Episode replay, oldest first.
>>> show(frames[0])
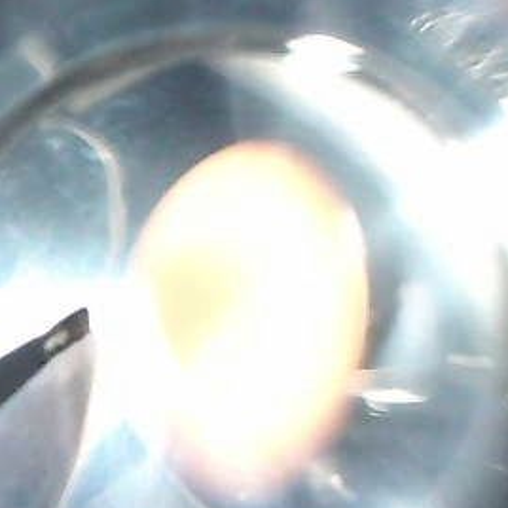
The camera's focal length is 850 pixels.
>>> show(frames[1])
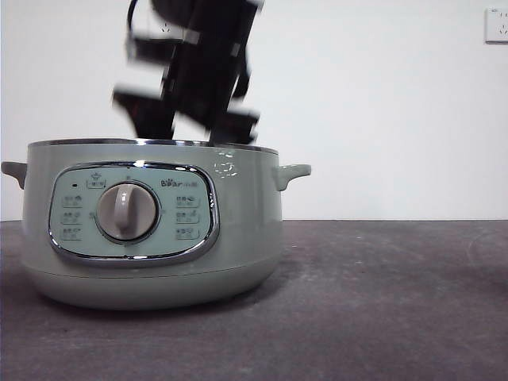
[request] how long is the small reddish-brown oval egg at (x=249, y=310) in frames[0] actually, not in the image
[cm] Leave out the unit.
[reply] 7.9
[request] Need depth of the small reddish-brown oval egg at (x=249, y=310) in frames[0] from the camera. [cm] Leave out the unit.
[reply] 20.0
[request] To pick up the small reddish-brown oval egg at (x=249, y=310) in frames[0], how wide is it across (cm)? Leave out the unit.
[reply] 5.6
